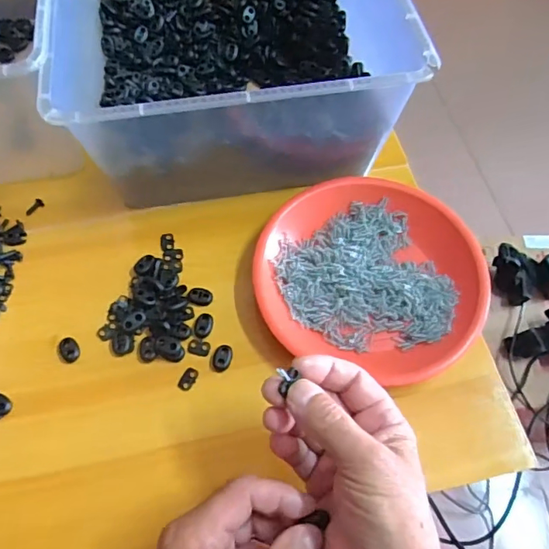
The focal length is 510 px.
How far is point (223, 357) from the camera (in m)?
0.413
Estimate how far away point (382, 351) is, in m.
0.429
